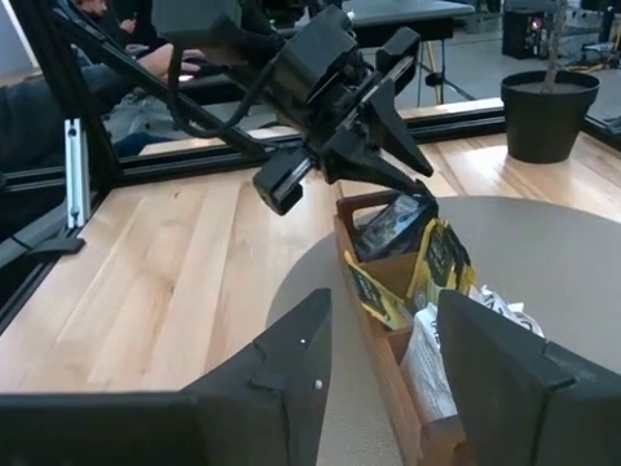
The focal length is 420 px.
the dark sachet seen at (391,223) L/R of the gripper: Right
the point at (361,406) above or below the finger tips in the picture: Below
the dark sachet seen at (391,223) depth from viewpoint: 35.6 cm
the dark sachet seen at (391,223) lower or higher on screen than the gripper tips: Higher
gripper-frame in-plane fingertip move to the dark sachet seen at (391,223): Right by 2.4 cm / down by 6.0 cm
